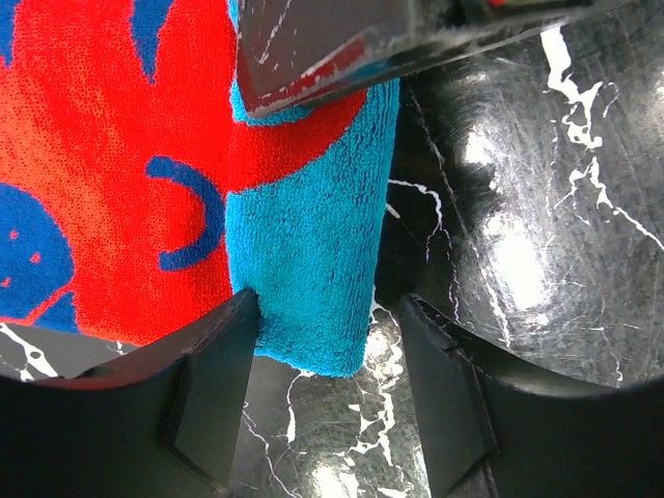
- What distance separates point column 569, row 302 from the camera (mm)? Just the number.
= 141
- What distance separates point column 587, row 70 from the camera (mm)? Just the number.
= 120
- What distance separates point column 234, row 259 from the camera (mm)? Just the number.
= 138
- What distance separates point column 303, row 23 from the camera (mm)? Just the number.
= 72
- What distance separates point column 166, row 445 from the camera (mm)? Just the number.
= 70
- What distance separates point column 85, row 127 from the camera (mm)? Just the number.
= 139
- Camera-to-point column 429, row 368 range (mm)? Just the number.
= 109
